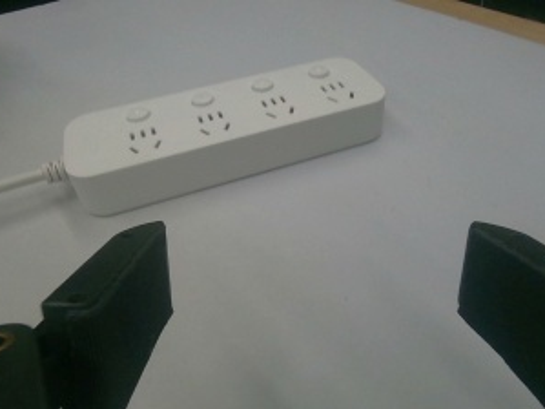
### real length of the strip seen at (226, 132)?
20.1 centimeters

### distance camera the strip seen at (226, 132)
23.5 centimeters

